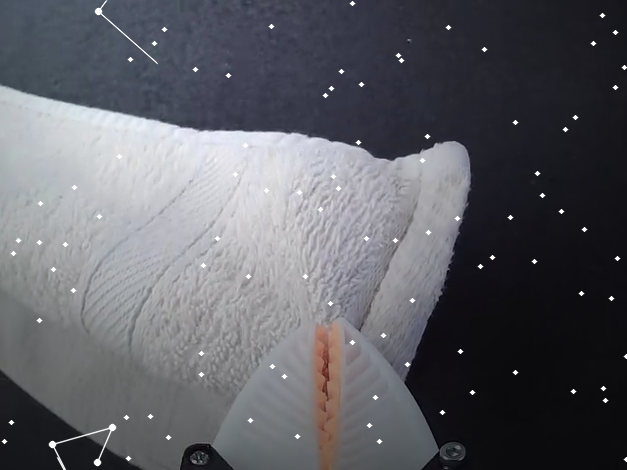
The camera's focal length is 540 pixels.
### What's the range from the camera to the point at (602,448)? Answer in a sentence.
From the look of it, the point at (602,448) is 6.6in from the camera.

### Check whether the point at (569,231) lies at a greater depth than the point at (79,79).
no

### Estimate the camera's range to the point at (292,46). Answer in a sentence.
From the look of it, the point at (292,46) is 9.1in from the camera.

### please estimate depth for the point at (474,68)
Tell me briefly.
The point at (474,68) lies at roughly 8.0in from the camera.

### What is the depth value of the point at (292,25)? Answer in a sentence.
The camera sees the point at (292,25) at a depth of 9.1in.

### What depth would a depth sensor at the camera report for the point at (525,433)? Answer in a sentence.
The z-distance from the camera to the point at (525,433) is 7.0in.

